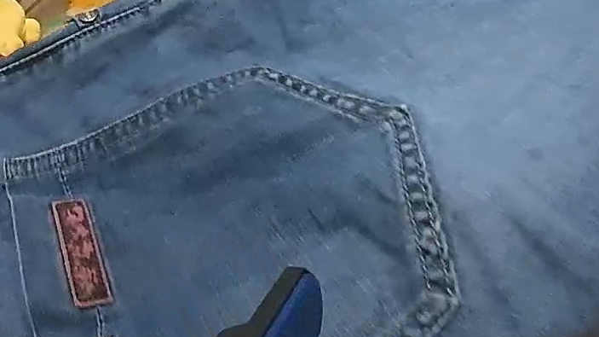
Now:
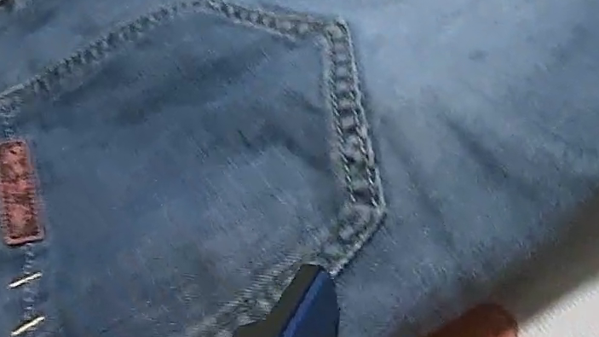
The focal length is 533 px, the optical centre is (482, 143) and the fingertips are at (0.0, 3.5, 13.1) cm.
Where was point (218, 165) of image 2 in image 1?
[290, 243]
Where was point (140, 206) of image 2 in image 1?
[212, 279]
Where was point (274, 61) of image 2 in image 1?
[339, 142]
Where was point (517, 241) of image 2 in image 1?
[572, 326]
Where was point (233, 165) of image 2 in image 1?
[306, 244]
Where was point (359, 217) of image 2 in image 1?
[436, 304]
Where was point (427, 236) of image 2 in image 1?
[497, 323]
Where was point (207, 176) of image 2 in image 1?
[280, 253]
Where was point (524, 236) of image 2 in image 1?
[578, 322]
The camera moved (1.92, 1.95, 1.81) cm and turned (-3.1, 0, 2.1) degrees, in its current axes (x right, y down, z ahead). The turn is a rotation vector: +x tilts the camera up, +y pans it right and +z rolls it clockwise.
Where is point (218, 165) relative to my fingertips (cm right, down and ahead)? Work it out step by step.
Same point in image 1: (290, 243)
Lens distortion: too large to triangulate
Estimated depth ~ 14.8 cm
Right of the camera ~ -8.0 cm
Down from the camera ~ 0.7 cm
From the fingertips = (right, down, depth) - fingertips = (-8.0, 0.7, 14.8) - (0.0, 3.5, 13.1) = (-8.0, -2.8, 1.7) cm
Is that point where the fingertips would close? no
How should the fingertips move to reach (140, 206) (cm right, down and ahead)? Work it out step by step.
Same point in image 1: (212, 279)
Lens distortion: too large to triangulate
Estimated depth ~ 13.9 cm
Right of the camera ~ -10.6 cm
Down from the camera ~ 1.9 cm
From the fingertips = (right, down, depth) - fingertips = (-10.6, 1.9, 13.9) - (0.0, 3.5, 13.1) = (-10.6, -1.6, 0.8) cm
Is that point where the fingertips would close? no
